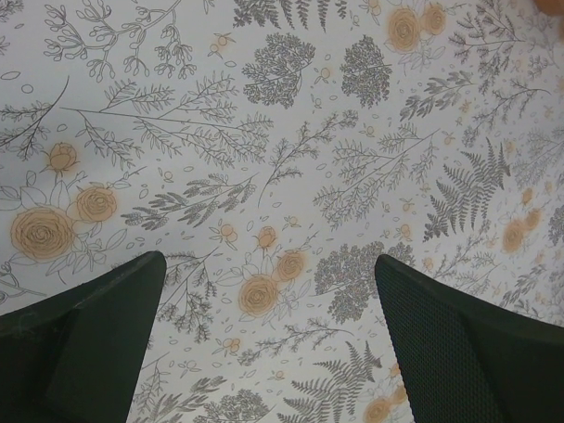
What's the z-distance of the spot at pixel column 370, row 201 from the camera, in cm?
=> ~37.3 centimeters.
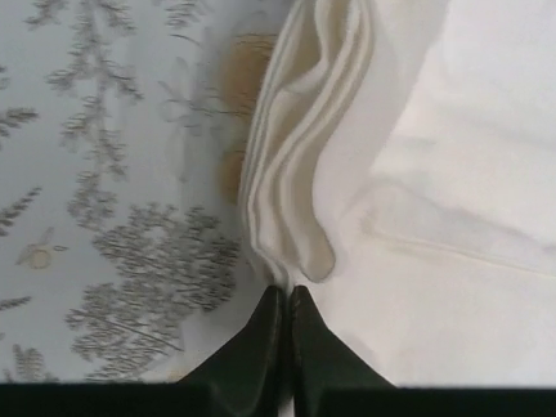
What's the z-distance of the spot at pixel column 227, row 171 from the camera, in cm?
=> ~21.5 centimeters.
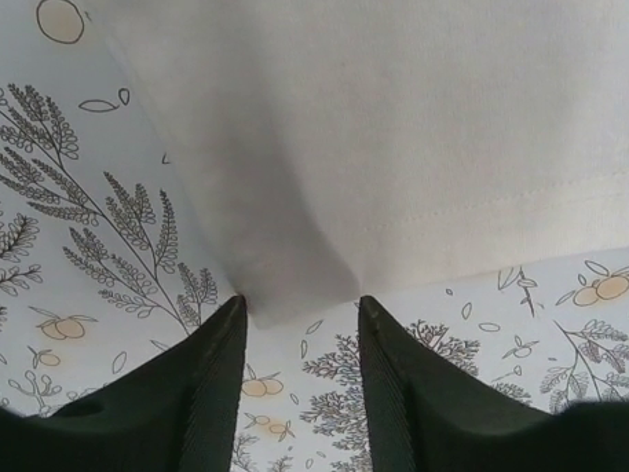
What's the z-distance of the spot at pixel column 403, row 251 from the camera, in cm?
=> ~14.7 centimeters.
